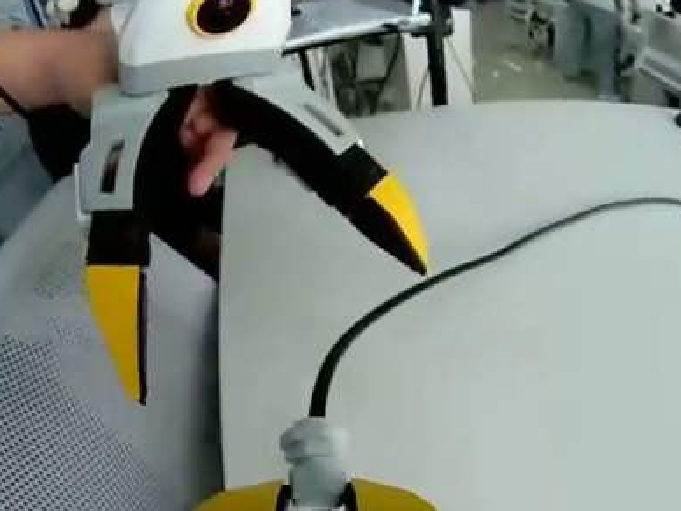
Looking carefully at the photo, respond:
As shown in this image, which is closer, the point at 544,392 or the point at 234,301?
the point at 544,392

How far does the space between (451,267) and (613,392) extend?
0.538ft

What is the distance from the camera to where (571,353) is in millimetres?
226

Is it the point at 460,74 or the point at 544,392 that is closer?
the point at 544,392

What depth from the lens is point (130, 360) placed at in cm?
11.5

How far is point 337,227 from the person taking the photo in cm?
35.6

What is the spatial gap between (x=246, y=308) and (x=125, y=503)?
0.593ft

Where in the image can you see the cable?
(462, 262)

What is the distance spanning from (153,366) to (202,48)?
214 millimetres

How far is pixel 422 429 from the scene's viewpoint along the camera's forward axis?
207 millimetres

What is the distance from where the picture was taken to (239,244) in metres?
0.36

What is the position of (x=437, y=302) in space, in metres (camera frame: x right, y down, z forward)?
(0.075, 0.035, 0.276)

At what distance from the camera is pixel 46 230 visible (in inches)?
7.79

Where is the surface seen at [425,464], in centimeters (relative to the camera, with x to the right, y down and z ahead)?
(5.3, 12.0, 19.0)

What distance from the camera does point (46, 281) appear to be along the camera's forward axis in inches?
7.39

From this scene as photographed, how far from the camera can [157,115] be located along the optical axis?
13.6 centimetres

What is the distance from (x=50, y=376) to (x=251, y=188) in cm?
31.7

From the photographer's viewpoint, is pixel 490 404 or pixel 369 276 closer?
pixel 490 404
